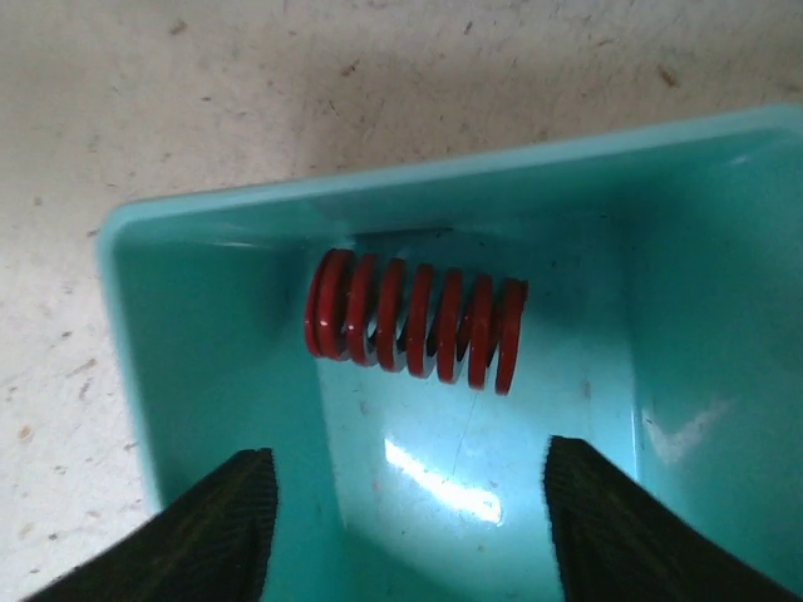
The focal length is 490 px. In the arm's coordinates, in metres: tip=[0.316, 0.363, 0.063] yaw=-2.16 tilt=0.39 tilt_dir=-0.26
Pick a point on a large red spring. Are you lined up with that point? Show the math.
Large red spring: pixel (369, 320)
Where the gripper would land: (426, 393)
Error right in the image ≈ -0.013 m
Error up in the image ≈ 0.024 m
Image right, in the arm's axes = (cos(yaw), sin(yaw)) = (cos(-2.16), sin(-2.16)) = (-0.556, -0.831)
Image up, in the arm's axes = (-sin(yaw), cos(yaw)) = (0.831, -0.556)
Move = error right × image right + error up × image up = -0.013 × (-0.556, -0.831) + 0.024 × (0.831, -0.556) = (0.027, -0.003) m
New position = tip + move = (0.316, 0.363) + (0.027, -0.003) = (0.343, 0.360) m
Length of the move = √(0.027² + (-0.003)²) = 0.027 m
Lined up (within 0.02 m)? 0.027 ≥ 0.02, so no
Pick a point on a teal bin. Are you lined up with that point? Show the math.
Teal bin: pixel (654, 238)
Where the gripper would land: (426, 393)
Error right in the image ≈ 0.057 m
Error up in the image ≈ 0.044 m
Image right, in the arm's axes = (cos(yaw), sin(yaw)) = (cos(-2.16), sin(-2.16)) = (-0.556, -0.831)
Image up, in the arm's axes = (-sin(yaw), cos(yaw)) = (0.831, -0.556)
Move = error right × image right + error up × image up = 0.057 × (-0.556, -0.831) + 0.044 × (0.831, -0.556) = (0.005, -0.072) m
New position = tip + move = (0.316, 0.363) + (0.005, -0.072) = (0.321, 0.291) m
Length of the move = √(0.005² + (-0.072)²) = 0.072 m
Lined up (within 0.02 m)? 0.072 ≥ 0.02, so no
